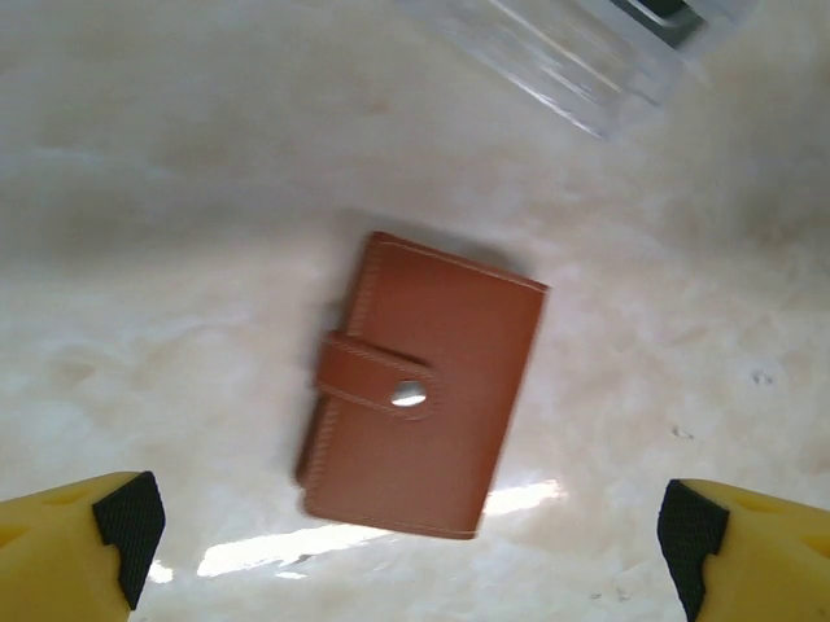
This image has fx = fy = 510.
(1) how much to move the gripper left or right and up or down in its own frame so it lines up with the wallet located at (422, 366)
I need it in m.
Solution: right: 0.004 meters and down: 0.025 meters
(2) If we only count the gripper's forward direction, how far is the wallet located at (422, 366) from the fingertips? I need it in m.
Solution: 0.087 meters
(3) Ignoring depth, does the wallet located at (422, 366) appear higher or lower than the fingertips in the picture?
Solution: higher
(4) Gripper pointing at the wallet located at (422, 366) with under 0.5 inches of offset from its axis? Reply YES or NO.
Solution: NO
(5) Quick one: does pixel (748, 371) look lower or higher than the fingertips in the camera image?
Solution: higher
